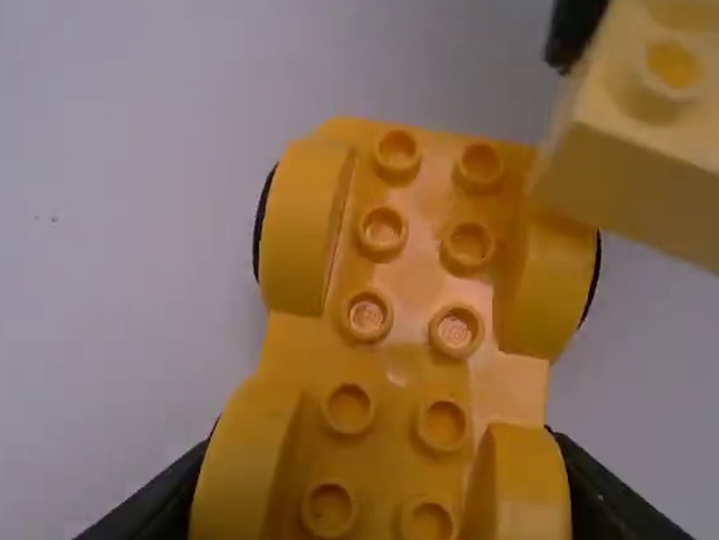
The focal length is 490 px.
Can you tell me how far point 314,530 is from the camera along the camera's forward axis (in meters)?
0.075

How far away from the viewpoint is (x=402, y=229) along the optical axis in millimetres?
91

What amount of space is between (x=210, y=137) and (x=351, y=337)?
78 mm

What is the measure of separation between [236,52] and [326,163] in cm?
8.3

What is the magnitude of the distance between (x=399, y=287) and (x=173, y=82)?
0.097 meters

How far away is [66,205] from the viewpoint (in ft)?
0.398

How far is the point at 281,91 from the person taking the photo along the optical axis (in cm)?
14.5

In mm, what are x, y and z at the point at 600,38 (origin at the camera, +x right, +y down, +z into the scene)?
(32, -31, 65)

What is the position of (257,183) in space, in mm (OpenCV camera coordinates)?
(-26, -23, 130)

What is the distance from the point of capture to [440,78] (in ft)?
0.508

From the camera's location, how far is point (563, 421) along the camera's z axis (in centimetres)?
11.0

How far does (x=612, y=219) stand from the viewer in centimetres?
7.1

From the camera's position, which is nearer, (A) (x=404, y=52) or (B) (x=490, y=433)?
(B) (x=490, y=433)

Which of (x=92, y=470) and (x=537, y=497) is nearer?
(x=537, y=497)

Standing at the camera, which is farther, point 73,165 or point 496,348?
point 73,165

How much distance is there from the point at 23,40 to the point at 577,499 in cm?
17.6

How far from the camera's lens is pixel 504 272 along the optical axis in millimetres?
90

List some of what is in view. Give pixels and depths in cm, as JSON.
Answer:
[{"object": "pale yellow block", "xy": [670, 141], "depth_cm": 5.9}]
